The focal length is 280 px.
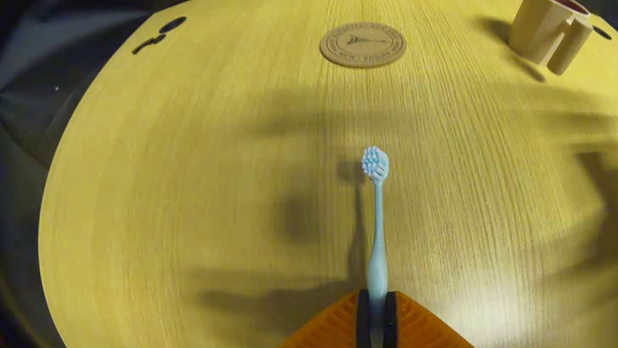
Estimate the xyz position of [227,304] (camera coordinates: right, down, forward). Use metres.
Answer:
(-0.057, 0.090, 0.150)

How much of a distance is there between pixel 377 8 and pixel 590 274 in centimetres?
39.6

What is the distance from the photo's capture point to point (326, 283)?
0.147 m

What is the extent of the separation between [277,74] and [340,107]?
0.079m

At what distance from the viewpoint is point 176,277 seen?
0.164m

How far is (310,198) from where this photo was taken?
0.175 meters

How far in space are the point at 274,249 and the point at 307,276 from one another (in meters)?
0.028

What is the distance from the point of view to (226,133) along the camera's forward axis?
0.214 metres

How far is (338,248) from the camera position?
6.14 inches

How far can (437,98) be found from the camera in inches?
7.81

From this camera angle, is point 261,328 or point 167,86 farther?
point 167,86

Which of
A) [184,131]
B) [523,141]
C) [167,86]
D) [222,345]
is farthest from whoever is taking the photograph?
[167,86]

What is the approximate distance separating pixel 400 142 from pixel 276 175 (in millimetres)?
91

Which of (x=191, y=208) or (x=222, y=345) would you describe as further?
(x=191, y=208)

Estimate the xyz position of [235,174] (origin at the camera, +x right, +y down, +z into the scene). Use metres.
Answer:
(-0.054, 0.000, 0.194)

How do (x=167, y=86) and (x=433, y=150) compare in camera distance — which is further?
(x=167, y=86)

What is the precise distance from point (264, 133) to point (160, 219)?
0.112 meters

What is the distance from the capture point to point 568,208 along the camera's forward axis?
0.132 meters

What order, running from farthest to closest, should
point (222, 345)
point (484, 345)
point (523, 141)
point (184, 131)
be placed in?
point (184, 131) > point (523, 141) > point (222, 345) > point (484, 345)

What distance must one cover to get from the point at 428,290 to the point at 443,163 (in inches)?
3.82

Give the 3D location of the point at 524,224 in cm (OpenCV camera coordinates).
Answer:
(14.0, 3.9, 13.7)

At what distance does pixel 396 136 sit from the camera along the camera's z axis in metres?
0.187

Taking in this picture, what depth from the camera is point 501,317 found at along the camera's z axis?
0.113 m
